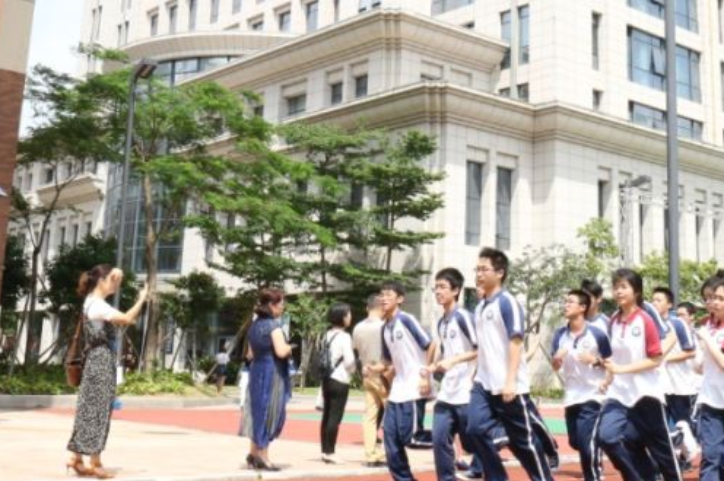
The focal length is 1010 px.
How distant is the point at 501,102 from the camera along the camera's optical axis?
3768 cm

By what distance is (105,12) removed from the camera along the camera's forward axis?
6714 centimetres

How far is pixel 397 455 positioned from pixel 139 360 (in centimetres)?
2557

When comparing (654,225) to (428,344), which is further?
(654,225)

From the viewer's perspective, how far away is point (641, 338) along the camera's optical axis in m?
8.38

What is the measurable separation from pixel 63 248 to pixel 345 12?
16.9m

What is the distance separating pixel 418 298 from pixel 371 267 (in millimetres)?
2393

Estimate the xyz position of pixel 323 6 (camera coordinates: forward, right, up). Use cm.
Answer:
(4912, -188, 1149)

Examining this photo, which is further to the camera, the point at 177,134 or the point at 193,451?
the point at 177,134

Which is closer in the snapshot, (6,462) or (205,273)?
(6,462)

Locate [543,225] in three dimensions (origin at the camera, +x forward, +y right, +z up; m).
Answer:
(38.73, 7.04, 0.60)

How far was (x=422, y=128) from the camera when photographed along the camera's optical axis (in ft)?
122

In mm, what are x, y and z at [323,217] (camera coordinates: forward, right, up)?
(35414, -1278, 829)

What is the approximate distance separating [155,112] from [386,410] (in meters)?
23.3

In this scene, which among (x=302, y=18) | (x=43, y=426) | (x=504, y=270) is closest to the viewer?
(x=504, y=270)

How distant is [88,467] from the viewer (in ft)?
36.1

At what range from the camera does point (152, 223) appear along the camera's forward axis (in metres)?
32.8

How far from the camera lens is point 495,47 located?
136 ft

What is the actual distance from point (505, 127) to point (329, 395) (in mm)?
27086

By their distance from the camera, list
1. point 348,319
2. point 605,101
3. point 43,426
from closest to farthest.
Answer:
1. point 348,319
2. point 43,426
3. point 605,101

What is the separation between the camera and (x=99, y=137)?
3234cm

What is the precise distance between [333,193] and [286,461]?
22.1 m

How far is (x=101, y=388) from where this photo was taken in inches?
415
